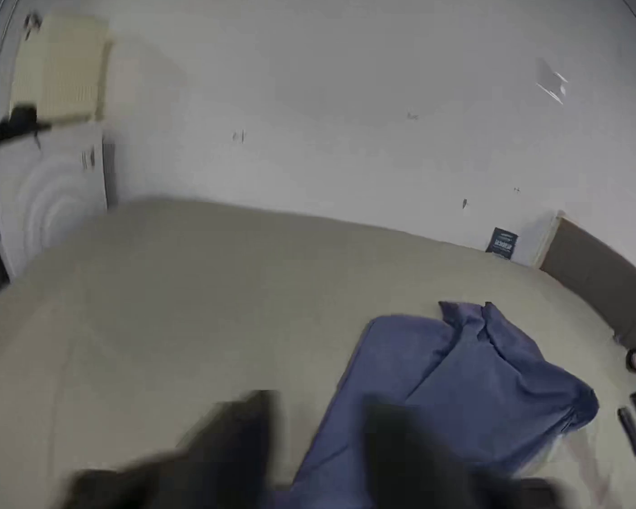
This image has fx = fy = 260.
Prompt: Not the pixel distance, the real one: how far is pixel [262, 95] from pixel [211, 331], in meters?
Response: About 0.871 m.

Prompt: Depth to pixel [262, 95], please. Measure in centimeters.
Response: About 84.7 cm.

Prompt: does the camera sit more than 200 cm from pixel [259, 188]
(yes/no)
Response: No.

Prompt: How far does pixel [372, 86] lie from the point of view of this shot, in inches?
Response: About 32.7 in.

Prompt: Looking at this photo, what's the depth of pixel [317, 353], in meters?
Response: About 0.359 m.

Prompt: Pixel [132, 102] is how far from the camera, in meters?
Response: About 0.806 m.

